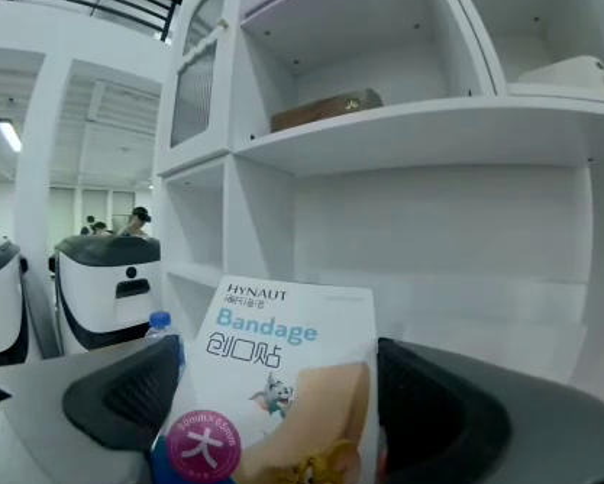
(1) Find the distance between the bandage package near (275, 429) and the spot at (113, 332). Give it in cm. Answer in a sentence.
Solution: My estimate is 108.3 centimetres.
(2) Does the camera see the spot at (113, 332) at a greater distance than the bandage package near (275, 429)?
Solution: yes
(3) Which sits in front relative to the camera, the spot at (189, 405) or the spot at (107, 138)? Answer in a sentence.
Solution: The spot at (189, 405) is closest.
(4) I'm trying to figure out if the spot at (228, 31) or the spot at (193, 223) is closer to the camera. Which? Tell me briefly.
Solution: the spot at (228, 31)
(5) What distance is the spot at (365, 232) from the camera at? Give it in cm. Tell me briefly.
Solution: About 55.1 centimetres.
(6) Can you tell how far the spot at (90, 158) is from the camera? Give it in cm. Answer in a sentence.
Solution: The spot at (90, 158) sits about 251.3 centimetres away.
